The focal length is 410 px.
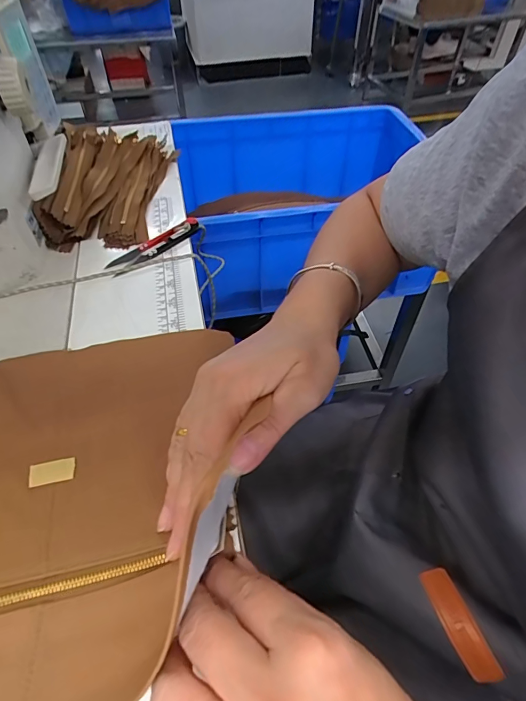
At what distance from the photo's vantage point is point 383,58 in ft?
7.385

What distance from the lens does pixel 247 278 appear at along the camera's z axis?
0.654 meters

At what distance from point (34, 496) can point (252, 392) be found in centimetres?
15.3

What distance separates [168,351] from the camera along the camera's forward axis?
1.068 ft

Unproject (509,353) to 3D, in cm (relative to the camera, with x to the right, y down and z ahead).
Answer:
(13.7, 0.2, 22.8)

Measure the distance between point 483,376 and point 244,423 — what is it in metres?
0.143

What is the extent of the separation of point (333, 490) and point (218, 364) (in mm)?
256

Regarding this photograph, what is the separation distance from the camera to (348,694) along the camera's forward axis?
144mm

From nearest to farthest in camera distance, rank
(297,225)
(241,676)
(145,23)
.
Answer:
(241,676)
(297,225)
(145,23)

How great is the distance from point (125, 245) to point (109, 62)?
2253mm

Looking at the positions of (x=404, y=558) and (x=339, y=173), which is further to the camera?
(x=339, y=173)

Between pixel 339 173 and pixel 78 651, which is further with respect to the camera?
pixel 339 173

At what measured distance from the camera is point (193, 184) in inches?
32.01

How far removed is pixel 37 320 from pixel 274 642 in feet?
1.017

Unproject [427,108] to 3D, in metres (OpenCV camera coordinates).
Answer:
(0.832, -1.223, 2.065)

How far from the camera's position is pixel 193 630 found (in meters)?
0.168

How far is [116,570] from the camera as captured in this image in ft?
0.739

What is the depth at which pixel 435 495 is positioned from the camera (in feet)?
1.088

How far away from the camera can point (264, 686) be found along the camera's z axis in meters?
0.144

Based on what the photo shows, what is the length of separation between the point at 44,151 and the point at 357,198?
312 mm

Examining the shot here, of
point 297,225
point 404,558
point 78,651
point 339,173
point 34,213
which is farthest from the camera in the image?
point 339,173

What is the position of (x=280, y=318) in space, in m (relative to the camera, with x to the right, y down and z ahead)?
(0.012, -0.021, 0.274)

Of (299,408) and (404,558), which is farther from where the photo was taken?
(404,558)
